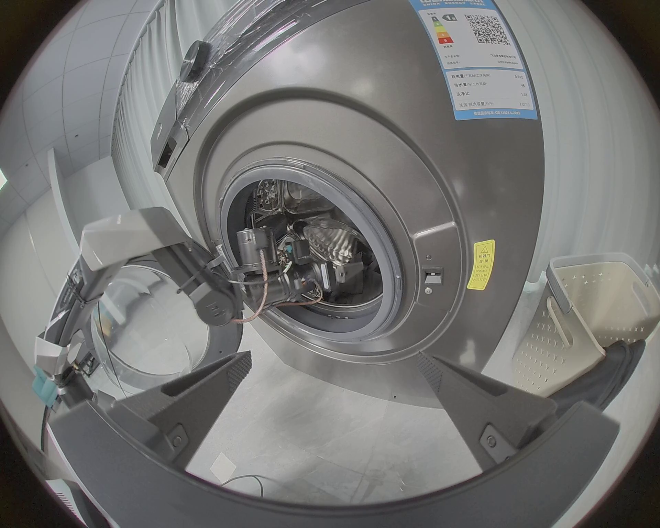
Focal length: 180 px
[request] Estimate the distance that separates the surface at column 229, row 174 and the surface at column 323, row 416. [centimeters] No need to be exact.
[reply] It's about 65 centimeters.
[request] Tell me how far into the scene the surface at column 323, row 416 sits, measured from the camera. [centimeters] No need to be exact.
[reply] The depth is 44 centimeters.
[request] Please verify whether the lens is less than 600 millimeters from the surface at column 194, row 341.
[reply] yes
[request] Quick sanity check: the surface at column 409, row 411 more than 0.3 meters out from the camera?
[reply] yes
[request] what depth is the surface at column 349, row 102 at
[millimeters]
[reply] Close to 109 millimeters.
